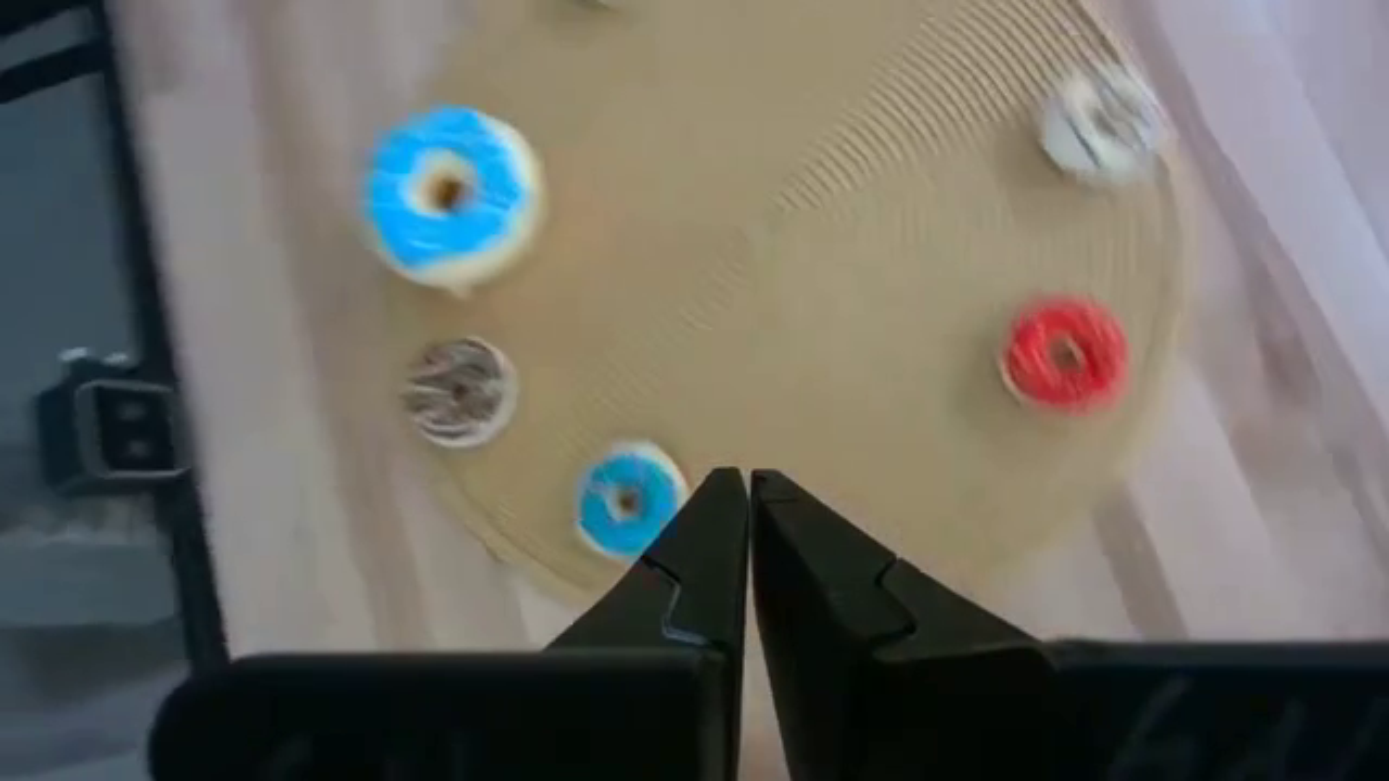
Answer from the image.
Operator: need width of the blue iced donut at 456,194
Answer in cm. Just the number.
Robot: 8
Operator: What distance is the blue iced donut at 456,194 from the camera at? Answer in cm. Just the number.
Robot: 32
